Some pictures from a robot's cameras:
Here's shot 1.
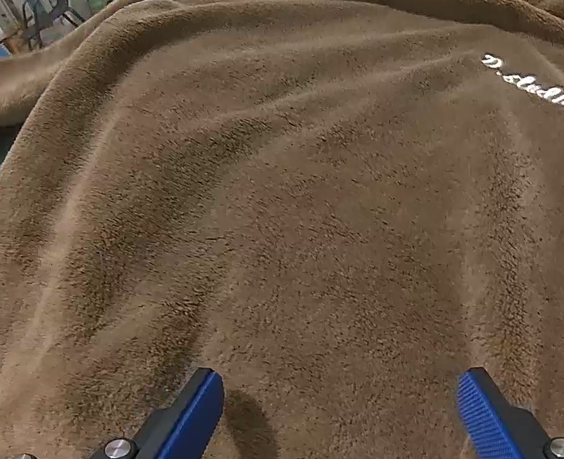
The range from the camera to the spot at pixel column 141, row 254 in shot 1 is 0.154m.
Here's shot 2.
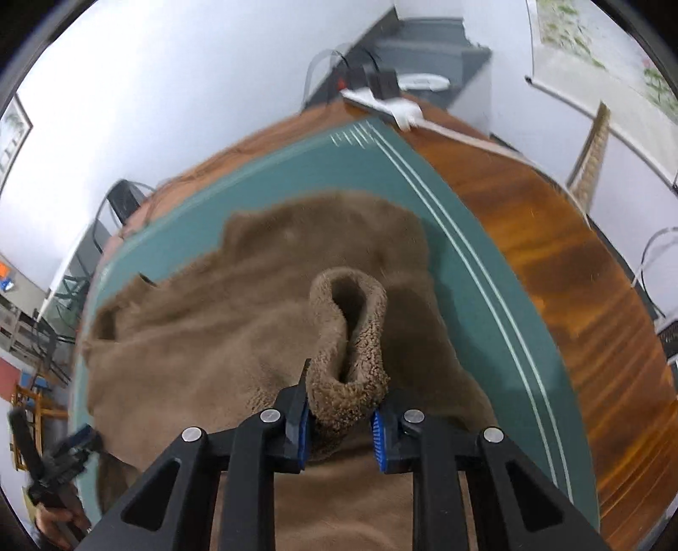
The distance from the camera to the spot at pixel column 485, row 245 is 0.227m.
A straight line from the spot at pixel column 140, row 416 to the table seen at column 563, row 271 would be 0.447m long.
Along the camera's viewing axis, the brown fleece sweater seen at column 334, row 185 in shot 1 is 0.152m out.
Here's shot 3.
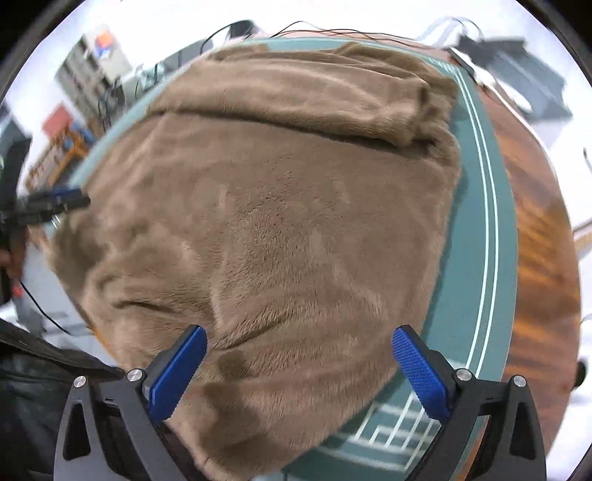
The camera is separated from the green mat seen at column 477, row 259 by 0.140m.
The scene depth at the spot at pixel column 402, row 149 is 0.172m.
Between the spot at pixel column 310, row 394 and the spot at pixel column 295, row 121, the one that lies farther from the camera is the spot at pixel column 295, row 121.
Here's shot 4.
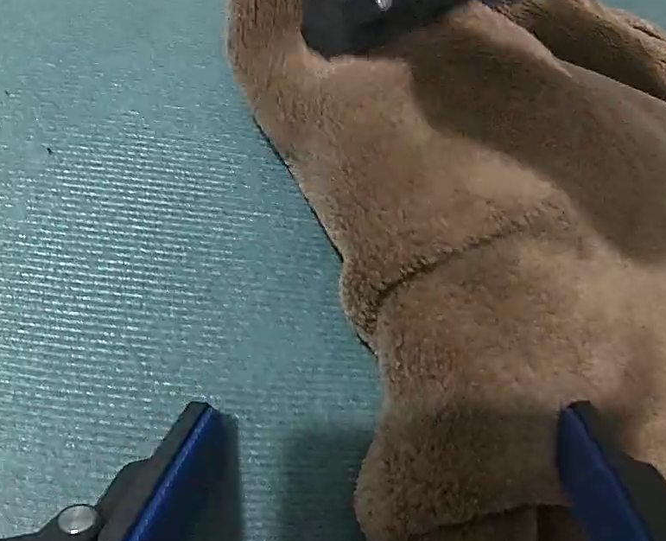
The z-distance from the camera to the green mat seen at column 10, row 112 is 0.139m.
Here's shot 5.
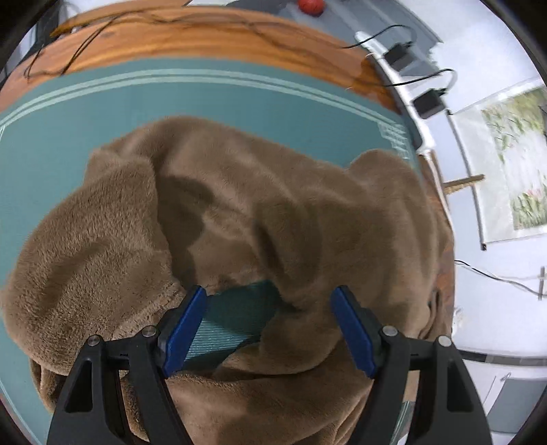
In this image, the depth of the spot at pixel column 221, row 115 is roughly 0.180m.
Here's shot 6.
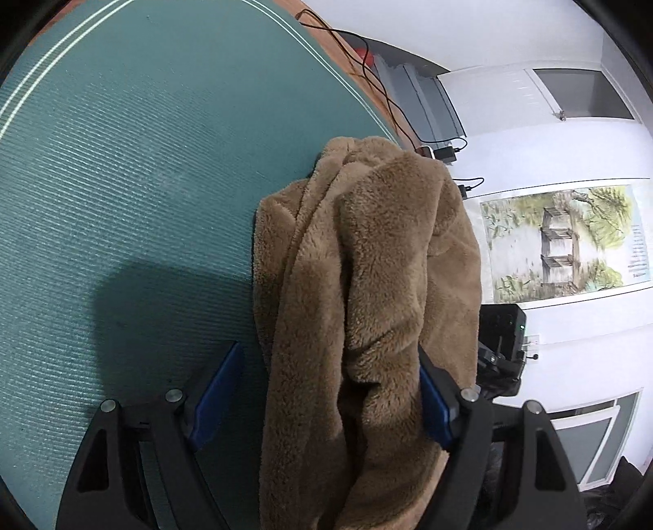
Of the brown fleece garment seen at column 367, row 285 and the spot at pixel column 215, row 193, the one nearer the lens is the brown fleece garment seen at column 367, row 285.
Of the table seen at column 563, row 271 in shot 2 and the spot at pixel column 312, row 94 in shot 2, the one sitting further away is the spot at pixel column 312, row 94 in shot 2.
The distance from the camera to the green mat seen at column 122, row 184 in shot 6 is 0.076m.
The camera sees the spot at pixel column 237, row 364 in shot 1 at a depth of 0.124m.
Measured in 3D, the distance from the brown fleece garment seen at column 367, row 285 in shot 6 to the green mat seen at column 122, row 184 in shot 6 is 0.111m.
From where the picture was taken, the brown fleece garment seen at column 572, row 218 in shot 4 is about 0.121m away.
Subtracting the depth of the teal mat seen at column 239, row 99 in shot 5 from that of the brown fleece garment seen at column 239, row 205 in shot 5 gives -0.043m.
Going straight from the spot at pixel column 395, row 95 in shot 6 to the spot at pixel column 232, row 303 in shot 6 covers 2.000m.
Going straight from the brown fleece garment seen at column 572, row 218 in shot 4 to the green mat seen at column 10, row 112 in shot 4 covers 0.167m.
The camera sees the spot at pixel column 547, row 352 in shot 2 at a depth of 0.162m.
